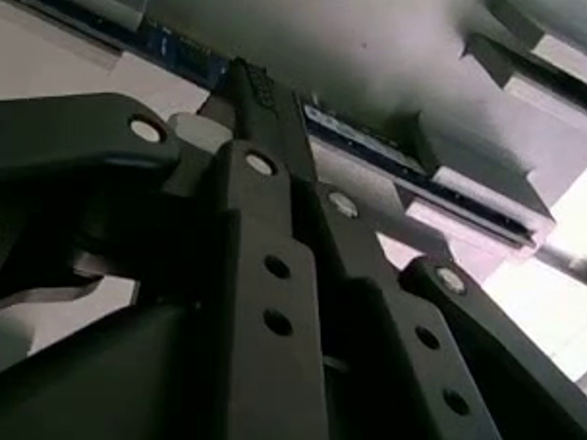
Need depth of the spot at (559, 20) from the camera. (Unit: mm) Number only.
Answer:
188
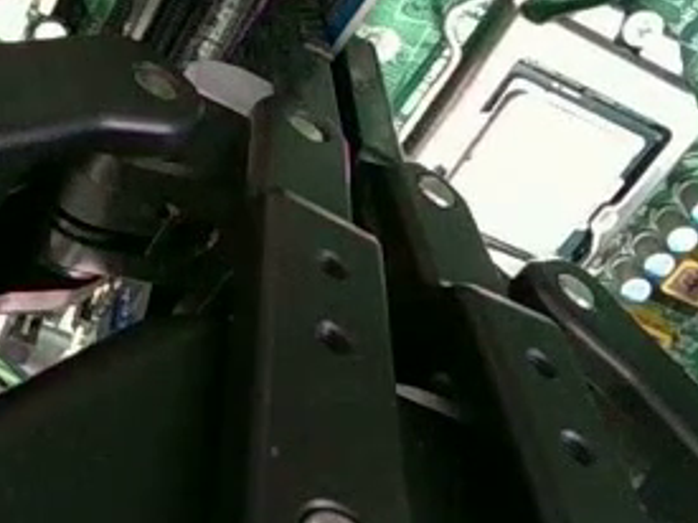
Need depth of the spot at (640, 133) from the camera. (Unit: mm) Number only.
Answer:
198
